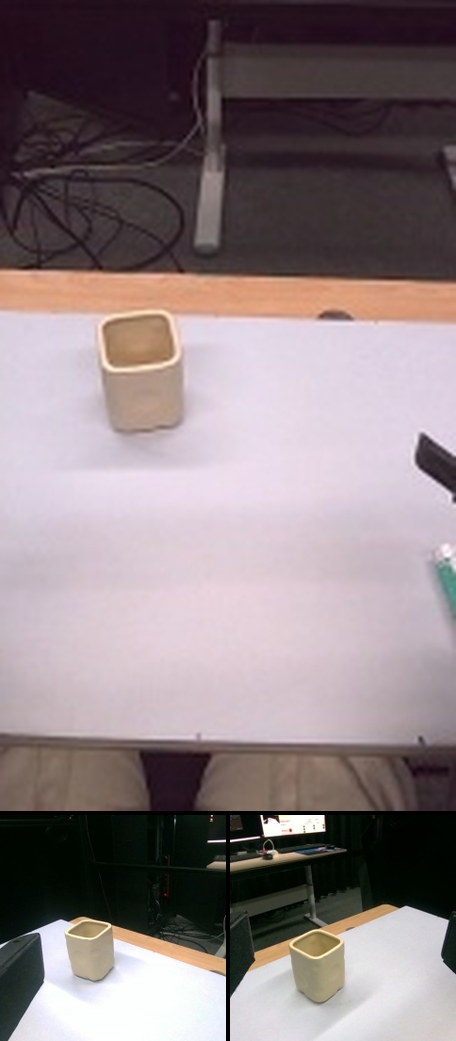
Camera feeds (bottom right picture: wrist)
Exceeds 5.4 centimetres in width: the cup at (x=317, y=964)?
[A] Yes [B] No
A

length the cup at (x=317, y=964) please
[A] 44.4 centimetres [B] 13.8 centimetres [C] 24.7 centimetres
B

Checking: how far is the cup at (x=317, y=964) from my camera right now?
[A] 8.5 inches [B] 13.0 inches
B

